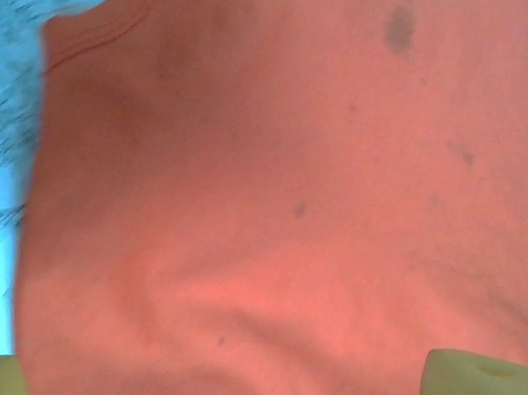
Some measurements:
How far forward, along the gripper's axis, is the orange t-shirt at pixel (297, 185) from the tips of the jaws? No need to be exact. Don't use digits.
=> twelve centimetres
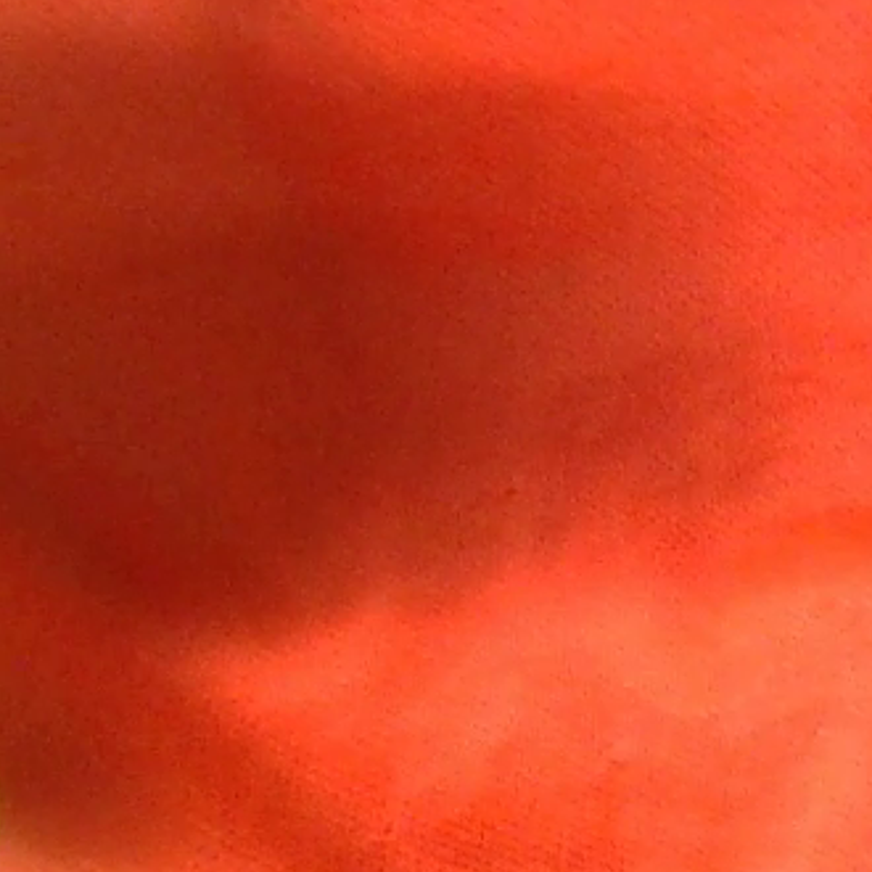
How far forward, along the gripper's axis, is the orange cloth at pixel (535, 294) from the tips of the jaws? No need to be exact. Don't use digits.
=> seven centimetres
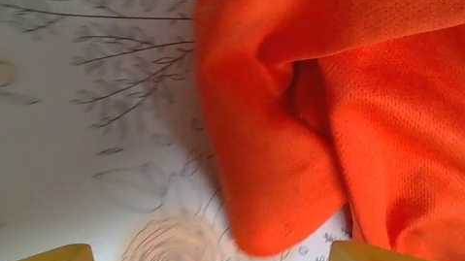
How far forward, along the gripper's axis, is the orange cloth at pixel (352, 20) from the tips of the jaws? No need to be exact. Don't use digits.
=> four centimetres
